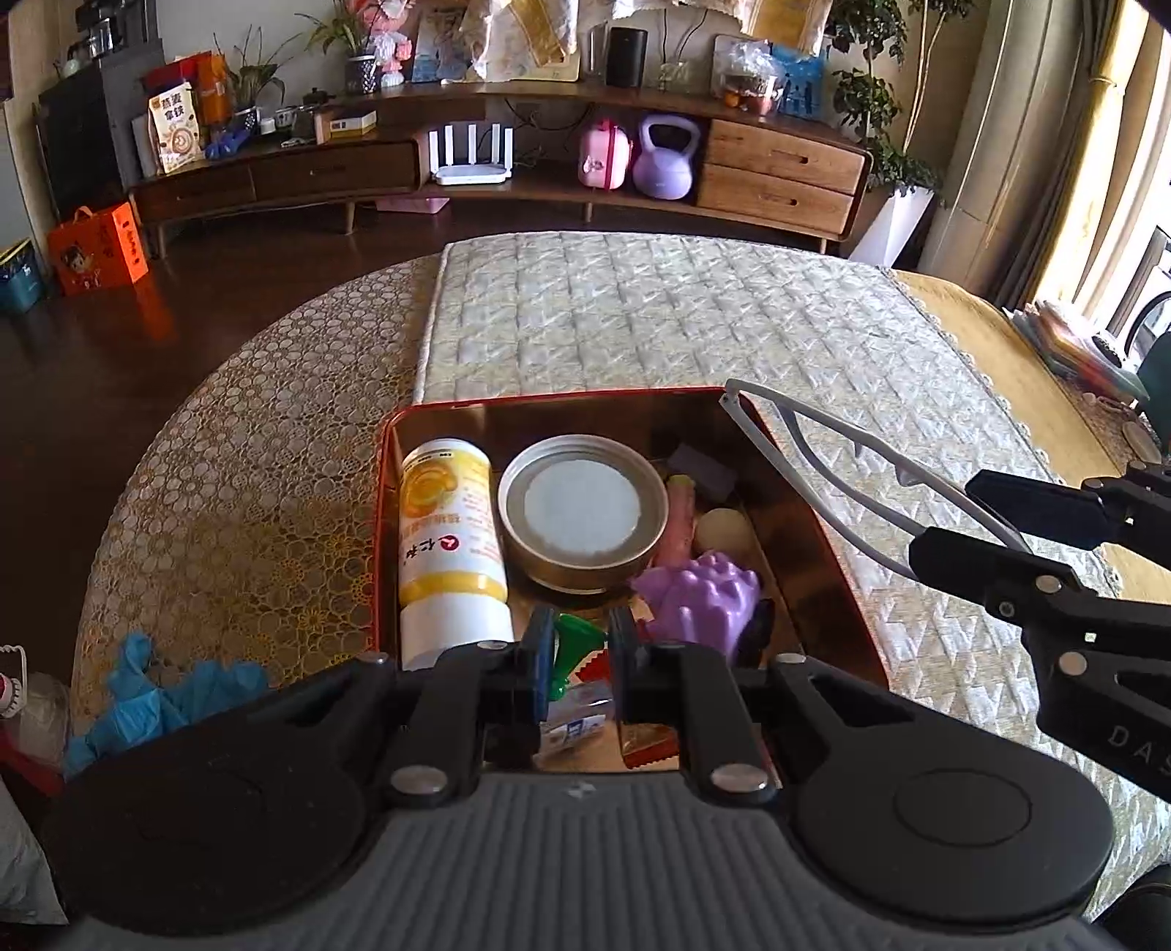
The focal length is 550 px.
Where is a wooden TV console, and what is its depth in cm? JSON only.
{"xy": [782, 173], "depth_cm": 136.1}
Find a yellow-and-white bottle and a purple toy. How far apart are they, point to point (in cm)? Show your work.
Yellow-and-white bottle: at (453, 589), depth ≈ 20.1 cm
Purple toy: at (701, 602), depth ≈ 20.4 cm
Gap in the image plane ≈ 9.5 cm
Depth gap = 20.4 - 20.1 = 0.3 cm
Straight-line distance = √(gap in the image plane² + depth gap²) = √(9.5² + 0.3²) = 9.5 cm
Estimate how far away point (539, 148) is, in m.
1.61
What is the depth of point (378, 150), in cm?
132.4
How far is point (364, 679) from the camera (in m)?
0.09
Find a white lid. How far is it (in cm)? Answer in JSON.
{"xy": [440, 622], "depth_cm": 19.3}
